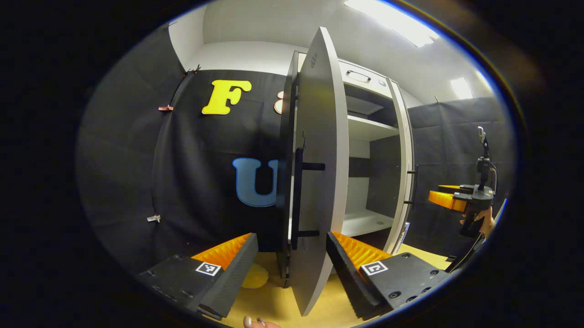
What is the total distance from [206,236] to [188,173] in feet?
1.466

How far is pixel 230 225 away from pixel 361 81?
1084mm

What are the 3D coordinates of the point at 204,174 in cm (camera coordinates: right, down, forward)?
(-48.7, 5.2, 72.2)

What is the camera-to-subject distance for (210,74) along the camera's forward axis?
734 millimetres

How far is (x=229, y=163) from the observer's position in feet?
2.541

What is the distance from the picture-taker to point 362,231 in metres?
0.447

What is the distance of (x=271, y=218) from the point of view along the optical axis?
83.6 centimetres

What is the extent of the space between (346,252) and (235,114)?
90.5cm

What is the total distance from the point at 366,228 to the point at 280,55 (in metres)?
1.480

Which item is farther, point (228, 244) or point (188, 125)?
point (188, 125)

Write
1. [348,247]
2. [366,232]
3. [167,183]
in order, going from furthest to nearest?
[167,183], [366,232], [348,247]

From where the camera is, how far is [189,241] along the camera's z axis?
0.642 m

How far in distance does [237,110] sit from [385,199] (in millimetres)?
1011

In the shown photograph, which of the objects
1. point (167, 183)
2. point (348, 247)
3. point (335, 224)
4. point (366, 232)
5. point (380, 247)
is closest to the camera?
point (348, 247)

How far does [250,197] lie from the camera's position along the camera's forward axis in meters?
0.806

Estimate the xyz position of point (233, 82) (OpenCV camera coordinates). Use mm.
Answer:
(-390, -649, 791)

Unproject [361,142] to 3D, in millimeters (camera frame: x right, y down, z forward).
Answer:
(404, -156, 764)

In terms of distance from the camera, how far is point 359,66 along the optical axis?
47.5 centimetres

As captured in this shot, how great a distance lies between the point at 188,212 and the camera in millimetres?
670

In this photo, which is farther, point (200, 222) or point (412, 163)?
point (200, 222)

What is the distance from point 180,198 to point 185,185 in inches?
4.00

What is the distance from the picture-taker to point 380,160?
2.255 ft

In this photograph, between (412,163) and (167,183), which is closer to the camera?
(412,163)
